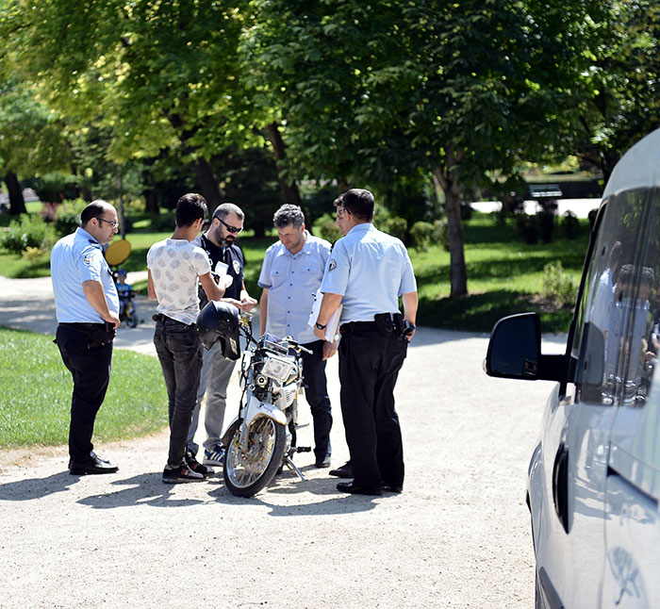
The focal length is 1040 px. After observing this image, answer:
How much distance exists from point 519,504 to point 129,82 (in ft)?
54.0

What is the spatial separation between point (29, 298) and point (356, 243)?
1902cm

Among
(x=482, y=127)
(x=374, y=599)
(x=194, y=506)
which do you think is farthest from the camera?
(x=482, y=127)

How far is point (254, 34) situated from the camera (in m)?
18.8

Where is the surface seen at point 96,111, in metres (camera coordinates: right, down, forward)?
(-5.24, -4.33, 23.39)

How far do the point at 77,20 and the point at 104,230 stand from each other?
15371 millimetres

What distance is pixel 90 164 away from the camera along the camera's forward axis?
37312 mm

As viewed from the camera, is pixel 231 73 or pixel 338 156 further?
pixel 231 73

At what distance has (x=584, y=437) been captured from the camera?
2613mm

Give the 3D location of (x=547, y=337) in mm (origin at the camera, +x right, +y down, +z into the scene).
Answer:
(3218, 496, 15422)

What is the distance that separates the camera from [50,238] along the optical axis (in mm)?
36156

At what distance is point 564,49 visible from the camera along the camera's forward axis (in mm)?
18188

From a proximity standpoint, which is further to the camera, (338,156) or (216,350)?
(338,156)

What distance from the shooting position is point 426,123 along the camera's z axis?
58.8ft

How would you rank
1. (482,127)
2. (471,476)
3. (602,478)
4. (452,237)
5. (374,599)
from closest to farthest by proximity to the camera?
(602,478), (374,599), (471,476), (482,127), (452,237)

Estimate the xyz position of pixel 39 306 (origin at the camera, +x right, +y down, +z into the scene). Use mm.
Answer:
(-6262, 51, 22422)

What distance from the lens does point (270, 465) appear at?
21.9ft

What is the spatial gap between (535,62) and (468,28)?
2.00 m

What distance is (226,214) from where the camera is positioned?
7.69 meters

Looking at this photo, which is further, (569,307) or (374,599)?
(569,307)

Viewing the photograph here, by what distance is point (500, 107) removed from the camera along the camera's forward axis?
16734mm

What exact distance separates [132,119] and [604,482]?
1948 centimetres

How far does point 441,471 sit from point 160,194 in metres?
43.3
